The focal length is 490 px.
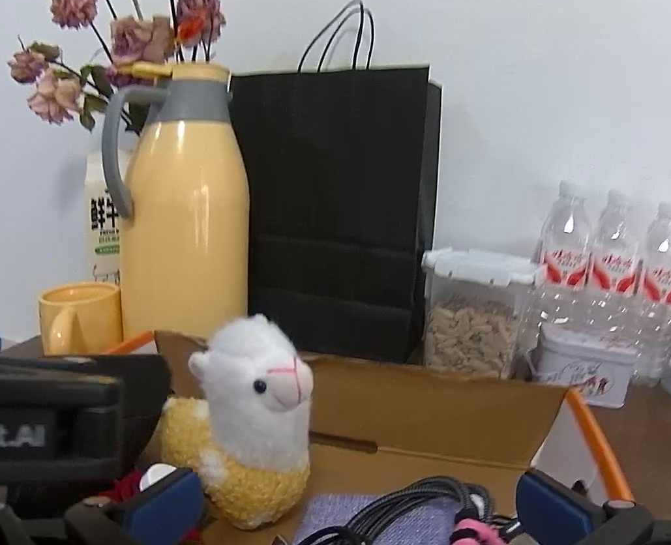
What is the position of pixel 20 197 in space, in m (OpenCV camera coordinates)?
(-0.663, -0.188, 0.867)

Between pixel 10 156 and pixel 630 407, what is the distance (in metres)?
1.18

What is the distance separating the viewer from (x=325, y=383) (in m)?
0.35

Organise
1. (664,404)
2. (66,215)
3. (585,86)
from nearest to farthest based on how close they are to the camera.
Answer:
(664,404) → (585,86) → (66,215)

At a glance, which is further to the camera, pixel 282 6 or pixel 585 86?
pixel 282 6

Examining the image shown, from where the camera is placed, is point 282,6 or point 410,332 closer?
point 410,332

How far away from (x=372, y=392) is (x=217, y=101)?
1.064ft

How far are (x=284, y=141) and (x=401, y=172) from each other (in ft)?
0.48

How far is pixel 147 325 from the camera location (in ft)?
1.50

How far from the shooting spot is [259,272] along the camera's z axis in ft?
1.90

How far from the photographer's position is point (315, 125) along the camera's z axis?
533 mm

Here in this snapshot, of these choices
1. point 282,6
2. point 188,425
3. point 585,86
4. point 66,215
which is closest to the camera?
point 188,425

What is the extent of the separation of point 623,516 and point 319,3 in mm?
691

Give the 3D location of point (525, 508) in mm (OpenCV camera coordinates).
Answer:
(51, 62, 111)

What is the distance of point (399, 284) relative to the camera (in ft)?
1.68

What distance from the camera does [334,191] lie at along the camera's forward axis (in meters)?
0.53

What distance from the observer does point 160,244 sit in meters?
0.44

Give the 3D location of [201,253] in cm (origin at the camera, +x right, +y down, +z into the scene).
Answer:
(-12.7, -2.0, 45.3)

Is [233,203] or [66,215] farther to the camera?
[66,215]

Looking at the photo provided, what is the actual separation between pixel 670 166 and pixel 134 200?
1.993ft

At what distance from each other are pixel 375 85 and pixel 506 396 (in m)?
0.35

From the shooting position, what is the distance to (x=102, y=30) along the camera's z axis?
2.410 feet

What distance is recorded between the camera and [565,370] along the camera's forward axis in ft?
1.46
